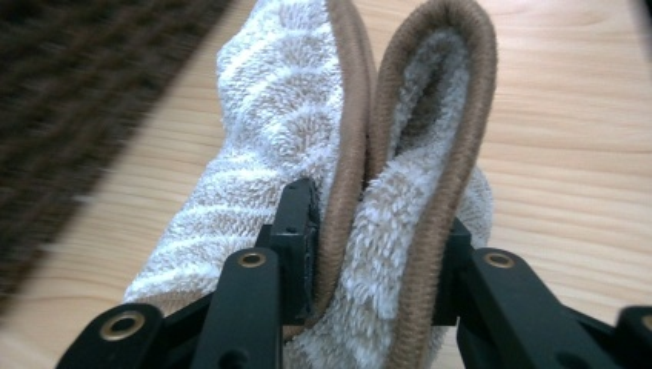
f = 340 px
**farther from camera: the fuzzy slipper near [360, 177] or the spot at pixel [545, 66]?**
the spot at pixel [545, 66]

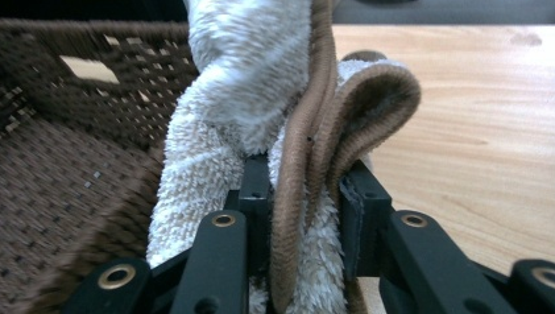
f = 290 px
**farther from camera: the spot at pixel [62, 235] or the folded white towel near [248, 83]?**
the spot at pixel [62, 235]

